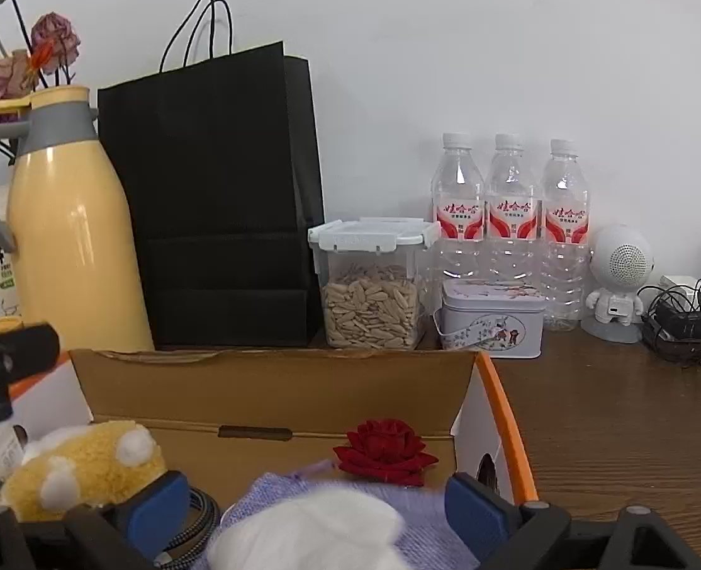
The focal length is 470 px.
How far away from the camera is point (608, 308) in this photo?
51.2 cm

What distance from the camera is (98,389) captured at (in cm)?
34.4

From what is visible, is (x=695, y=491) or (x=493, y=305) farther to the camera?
(x=493, y=305)

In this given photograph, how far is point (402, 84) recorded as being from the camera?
534 millimetres

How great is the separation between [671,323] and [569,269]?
15.6cm

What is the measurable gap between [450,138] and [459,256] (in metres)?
0.137

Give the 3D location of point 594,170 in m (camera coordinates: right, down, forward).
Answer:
(0.303, -0.154, 0.520)

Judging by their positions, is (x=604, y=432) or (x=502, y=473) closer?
(x=502, y=473)

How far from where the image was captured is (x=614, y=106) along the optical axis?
493 millimetres

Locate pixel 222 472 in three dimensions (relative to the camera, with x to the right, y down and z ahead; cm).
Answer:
(-8.7, 12.6, 29.2)

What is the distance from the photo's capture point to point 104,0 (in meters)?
0.545

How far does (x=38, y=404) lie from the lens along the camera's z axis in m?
0.292

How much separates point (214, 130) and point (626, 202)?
0.498 meters

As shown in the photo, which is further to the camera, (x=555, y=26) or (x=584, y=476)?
(x=555, y=26)

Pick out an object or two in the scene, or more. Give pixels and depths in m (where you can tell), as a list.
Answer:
- yellow plush toy [85,468]: 0.189 m
- seed container [372,291]: 0.464 m
- braided cable [192,534]
- small speaker [620,273]: 0.486 m
- open cardboard box [280,392]: 0.326 m
- tin [494,317]: 0.451 m

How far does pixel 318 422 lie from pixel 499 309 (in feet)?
0.732

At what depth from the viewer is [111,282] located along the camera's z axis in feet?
1.373

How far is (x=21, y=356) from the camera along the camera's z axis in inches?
4.63
